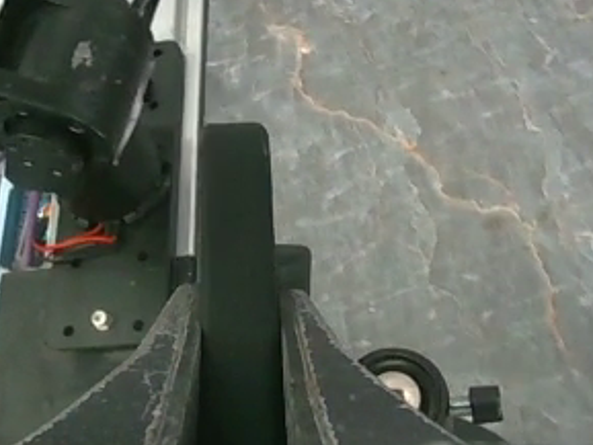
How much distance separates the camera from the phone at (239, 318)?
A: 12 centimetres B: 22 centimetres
A

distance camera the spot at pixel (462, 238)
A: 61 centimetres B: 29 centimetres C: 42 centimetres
C

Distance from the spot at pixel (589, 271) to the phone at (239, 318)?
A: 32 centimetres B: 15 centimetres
A

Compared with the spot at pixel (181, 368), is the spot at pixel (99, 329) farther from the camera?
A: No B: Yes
B

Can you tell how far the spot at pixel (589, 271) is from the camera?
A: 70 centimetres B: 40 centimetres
B

